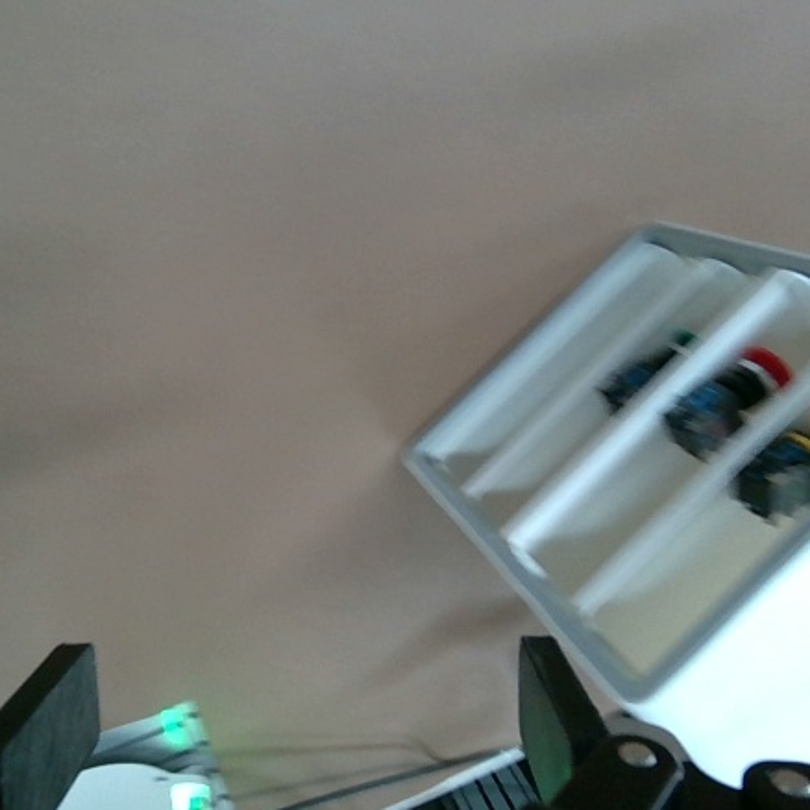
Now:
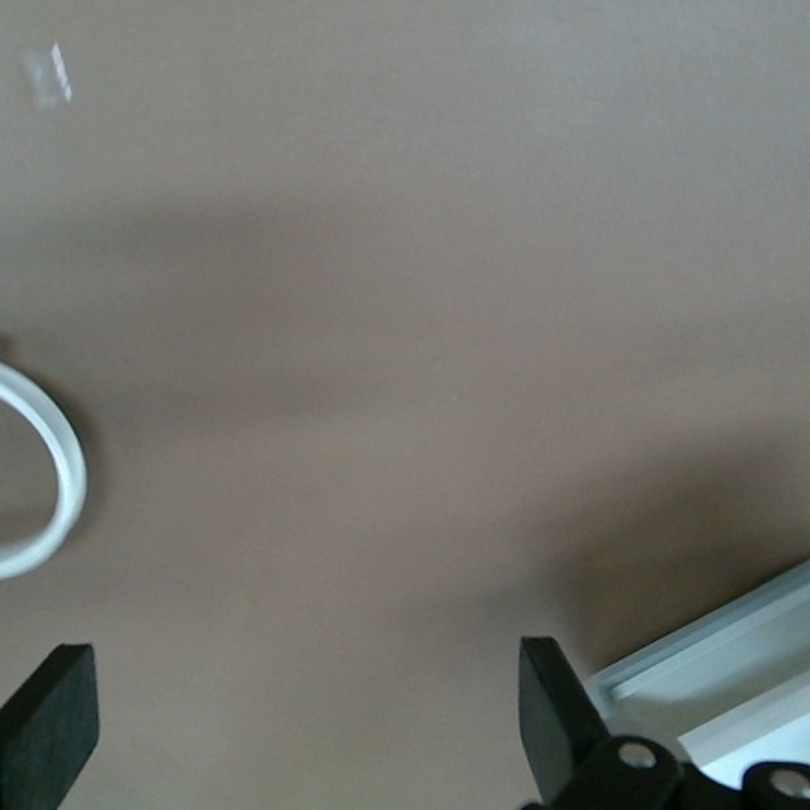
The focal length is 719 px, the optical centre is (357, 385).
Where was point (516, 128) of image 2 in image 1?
out of view
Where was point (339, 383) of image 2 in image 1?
[93, 184]
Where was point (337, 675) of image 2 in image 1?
[164, 512]
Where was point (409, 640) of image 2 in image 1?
[229, 456]
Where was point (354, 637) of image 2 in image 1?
[172, 466]
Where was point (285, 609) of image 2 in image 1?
[92, 452]
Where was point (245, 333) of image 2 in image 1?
out of view
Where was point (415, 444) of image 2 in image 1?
[189, 241]
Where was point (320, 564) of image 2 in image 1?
[119, 394]
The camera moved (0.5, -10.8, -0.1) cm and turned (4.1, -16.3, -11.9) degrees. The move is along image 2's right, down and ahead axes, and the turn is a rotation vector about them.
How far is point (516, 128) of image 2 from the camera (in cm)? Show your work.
Same point in image 1: out of view, so can't triangulate
Depth by eye ≈ 41.8 cm
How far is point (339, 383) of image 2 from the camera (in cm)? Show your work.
Same point in image 1: (93, 184)
Lens distortion: small
Corrected for the turn = (93, 184) rotated by (-4.1, 16.3, 11.9) degrees = (348, 221)
Disparity in y = 221 − 383 = -162 px
Pixels from centre = 221 − 385 = -164 px
Depth = (focal length × move down − pixels from centre × move ahead) / disparity = (719 × (-10.8) − (-164) × (-0.1)) / (-162) = (-7765.2 − 16.4) / (-162) = -7781.6 / (-162) = 48.0 cm
